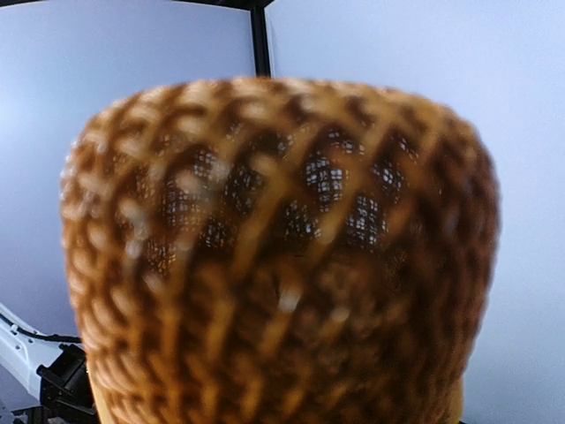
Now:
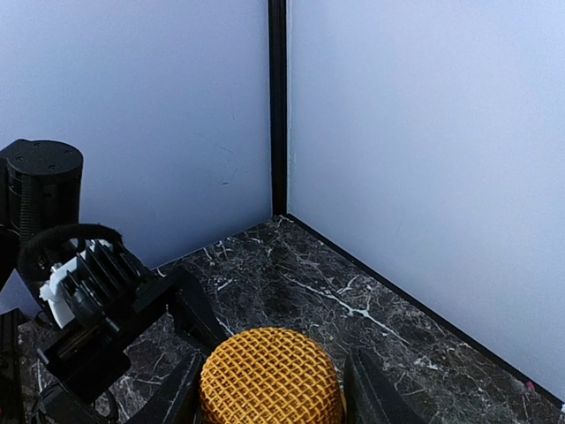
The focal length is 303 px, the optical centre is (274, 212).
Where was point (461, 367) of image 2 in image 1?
out of view
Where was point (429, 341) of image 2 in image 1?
out of view
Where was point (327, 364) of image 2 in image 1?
on the gripper
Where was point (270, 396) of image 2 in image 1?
moved
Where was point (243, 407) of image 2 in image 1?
moved
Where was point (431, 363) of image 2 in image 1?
out of view
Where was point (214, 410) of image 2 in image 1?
on the gripper
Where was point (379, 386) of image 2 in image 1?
on the gripper
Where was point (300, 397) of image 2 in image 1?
moved
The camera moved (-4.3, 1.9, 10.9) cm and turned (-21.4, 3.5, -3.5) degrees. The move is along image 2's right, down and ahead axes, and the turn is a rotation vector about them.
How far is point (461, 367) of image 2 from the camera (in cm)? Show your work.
Match in image 1: out of view, so can't triangulate
Estimated depth ≈ 39.5 cm
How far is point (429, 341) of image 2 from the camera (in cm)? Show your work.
Match in image 1: out of view, so can't triangulate
Estimated depth ≈ 44.9 cm
